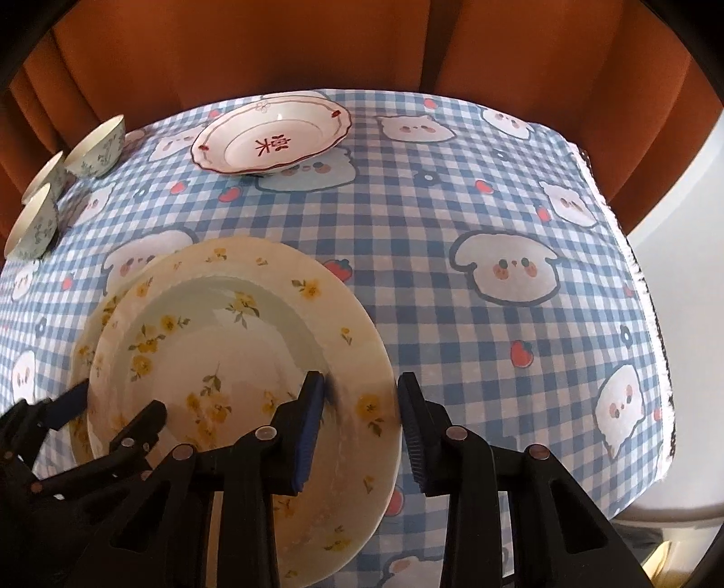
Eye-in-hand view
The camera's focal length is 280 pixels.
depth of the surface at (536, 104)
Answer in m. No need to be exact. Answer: 0.32
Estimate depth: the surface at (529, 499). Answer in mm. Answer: 52
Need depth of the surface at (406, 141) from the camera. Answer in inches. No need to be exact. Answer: 11
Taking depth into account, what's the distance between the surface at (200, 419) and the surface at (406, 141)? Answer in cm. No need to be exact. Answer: 35
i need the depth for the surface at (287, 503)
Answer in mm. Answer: 106
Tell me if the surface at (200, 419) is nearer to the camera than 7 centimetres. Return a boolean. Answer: false
